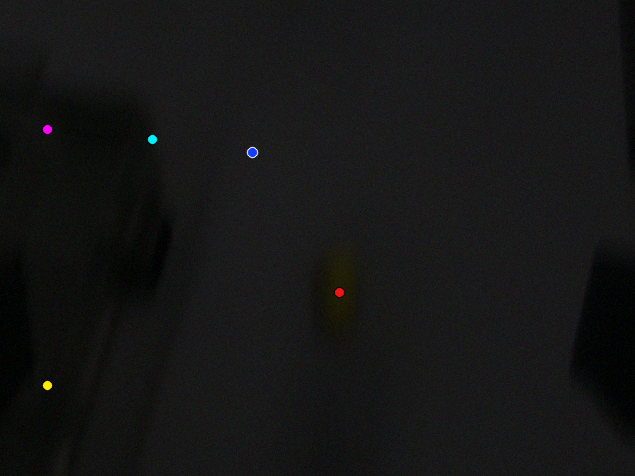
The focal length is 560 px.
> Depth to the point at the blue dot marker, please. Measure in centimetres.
~21.3cm.
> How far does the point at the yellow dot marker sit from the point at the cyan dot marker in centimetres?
~8.1cm.
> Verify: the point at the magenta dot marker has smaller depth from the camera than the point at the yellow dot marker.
No.
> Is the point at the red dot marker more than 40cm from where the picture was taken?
No.
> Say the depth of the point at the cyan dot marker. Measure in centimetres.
~17.4cm.
